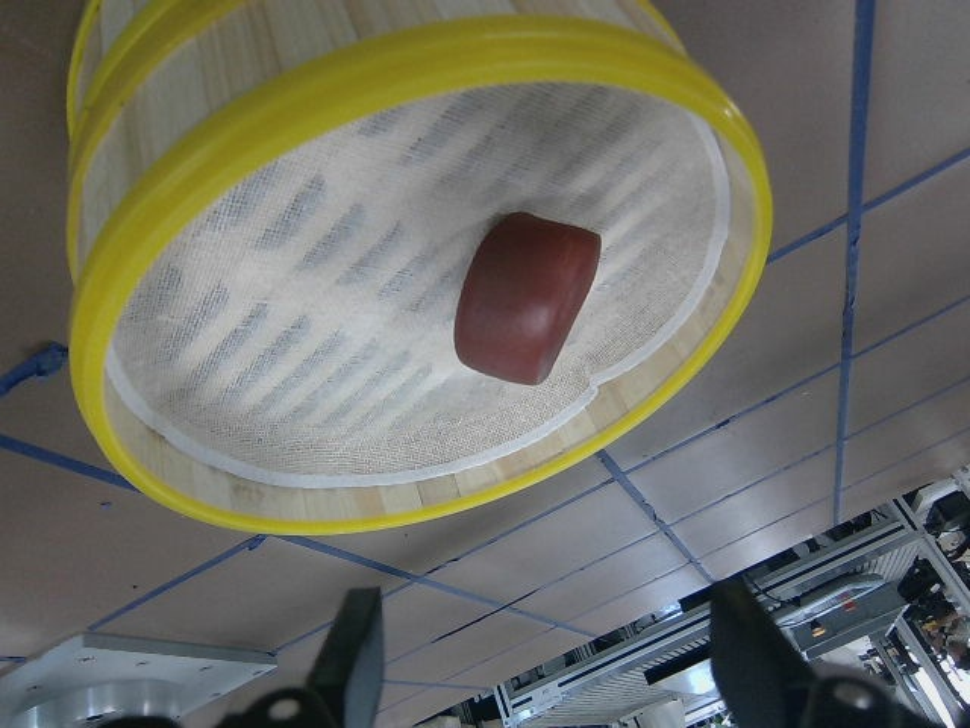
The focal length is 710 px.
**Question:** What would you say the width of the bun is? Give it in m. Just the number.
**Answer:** 0.042

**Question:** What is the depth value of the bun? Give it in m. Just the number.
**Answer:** 0.242

